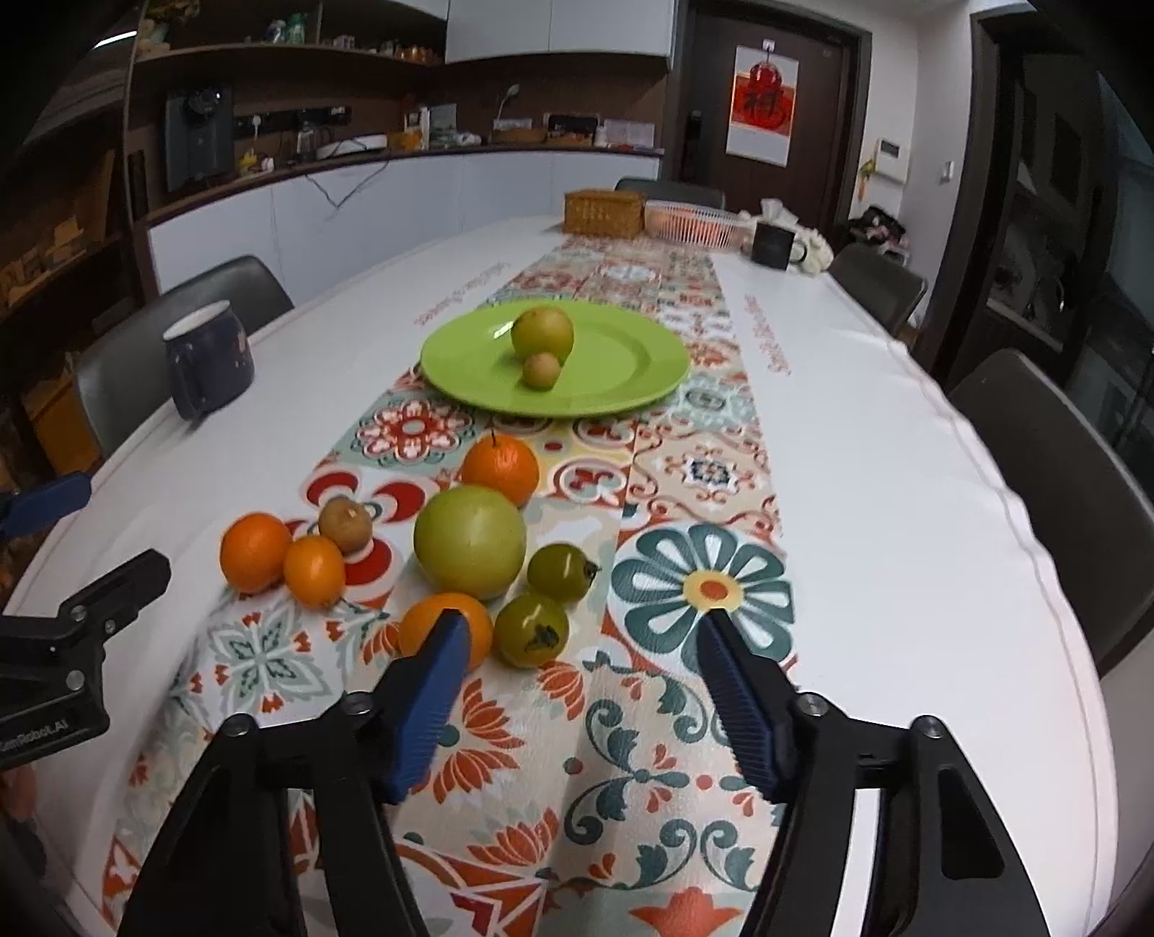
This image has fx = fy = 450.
**Question:** Which way should a wrist camera swing, left or right, to re-center its view from the green tomato near <531, 629> to the tangerine near <254, 548>?
**Answer:** left

**Question:** To swap the tangerine near <254, 548> and the green tomato near <531, 629>, which way should someone at the camera slide the tangerine near <254, 548>, right or left?
**Answer:** right

